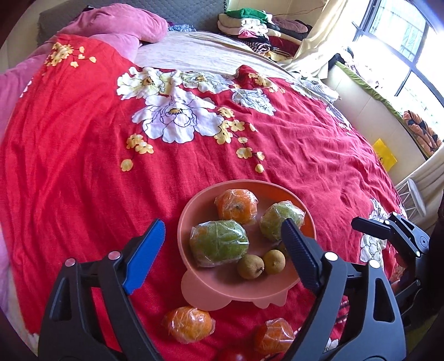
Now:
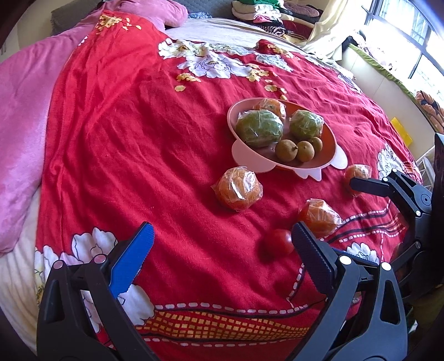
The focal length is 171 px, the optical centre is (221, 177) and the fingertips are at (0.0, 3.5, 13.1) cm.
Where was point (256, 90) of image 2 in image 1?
[225, 160]
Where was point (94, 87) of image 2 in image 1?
[35, 163]
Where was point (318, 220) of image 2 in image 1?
[271, 348]
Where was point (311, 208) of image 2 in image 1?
[265, 338]
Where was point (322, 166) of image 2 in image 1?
[289, 286]
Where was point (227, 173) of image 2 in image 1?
[176, 319]
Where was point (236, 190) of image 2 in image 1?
[185, 337]
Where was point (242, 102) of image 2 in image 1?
[200, 195]
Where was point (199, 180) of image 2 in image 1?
[150, 310]
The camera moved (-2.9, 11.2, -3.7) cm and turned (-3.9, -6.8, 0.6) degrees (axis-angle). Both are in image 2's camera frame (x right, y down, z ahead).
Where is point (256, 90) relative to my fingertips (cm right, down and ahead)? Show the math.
Match in image 1: (225, 160)
Lens distortion: too large to triangulate
Depth by eye ≈ 26.3 cm
Right of the camera ≈ 6.0 cm
Down from the camera ≈ -15.0 cm
Offset = (right, down, depth) - fingertips = (6.0, -15.0, 26.3) - (0.0, 3.5, 13.1) = (6.0, -18.5, 13.2) cm
Would closing now pinch that exact spot? no
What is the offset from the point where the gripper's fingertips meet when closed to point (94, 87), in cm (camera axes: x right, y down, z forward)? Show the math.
Match in image 1: (35, 163)
Lens distortion: too large to triangulate
Depth by eye ≈ 17.7 cm
Right of the camera ≈ -19.2 cm
Down from the camera ≈ -13.5 cm
Offset = (right, down, depth) - fingertips = (-19.2, -13.5, 17.7) - (0.0, 3.5, 13.1) = (-19.2, -17.0, 4.6) cm
Would closing now pinch that exact spot? no
